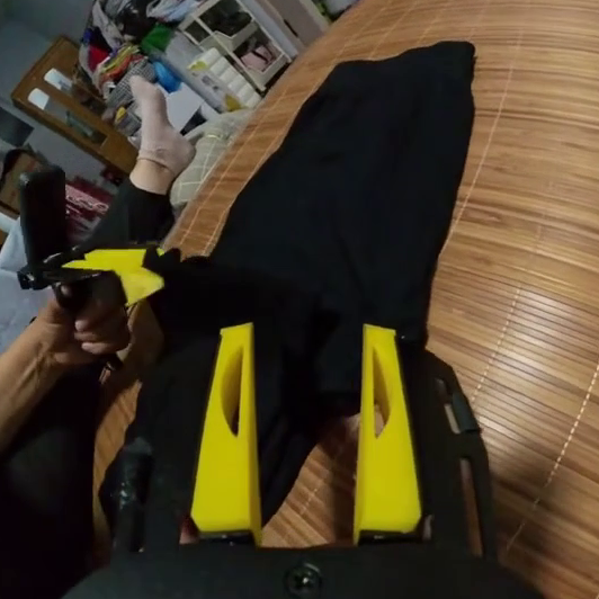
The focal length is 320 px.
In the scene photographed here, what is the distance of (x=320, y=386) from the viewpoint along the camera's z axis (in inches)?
8.40

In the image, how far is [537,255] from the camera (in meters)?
0.18

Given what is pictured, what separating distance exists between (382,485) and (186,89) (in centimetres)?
290.7

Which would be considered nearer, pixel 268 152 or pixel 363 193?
pixel 363 193

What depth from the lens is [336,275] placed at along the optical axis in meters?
0.25

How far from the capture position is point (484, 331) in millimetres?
186

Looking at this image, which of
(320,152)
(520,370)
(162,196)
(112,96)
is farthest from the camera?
(112,96)

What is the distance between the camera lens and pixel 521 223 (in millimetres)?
196

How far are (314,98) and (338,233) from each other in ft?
0.81

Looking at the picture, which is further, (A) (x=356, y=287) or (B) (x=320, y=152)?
(B) (x=320, y=152)

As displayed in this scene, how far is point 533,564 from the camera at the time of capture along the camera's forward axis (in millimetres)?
104

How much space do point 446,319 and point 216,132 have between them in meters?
0.83

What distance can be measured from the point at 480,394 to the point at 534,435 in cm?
4.3

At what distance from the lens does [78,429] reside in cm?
42.3

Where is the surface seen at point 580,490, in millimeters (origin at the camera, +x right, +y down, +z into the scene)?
(159, 101, 110)

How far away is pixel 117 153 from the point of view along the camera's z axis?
11.891 ft

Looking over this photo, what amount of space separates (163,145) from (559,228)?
856 mm

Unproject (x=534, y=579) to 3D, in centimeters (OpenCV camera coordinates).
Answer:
(13.4, 15.4, 9.9)

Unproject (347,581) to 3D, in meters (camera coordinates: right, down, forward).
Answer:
(0.008, 0.047, 0.039)

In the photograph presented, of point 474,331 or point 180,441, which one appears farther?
point 474,331

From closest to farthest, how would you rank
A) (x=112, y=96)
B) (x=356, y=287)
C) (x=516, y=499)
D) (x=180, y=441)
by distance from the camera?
(x=180, y=441) → (x=516, y=499) → (x=356, y=287) → (x=112, y=96)

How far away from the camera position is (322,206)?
296 millimetres

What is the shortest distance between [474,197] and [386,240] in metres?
0.08
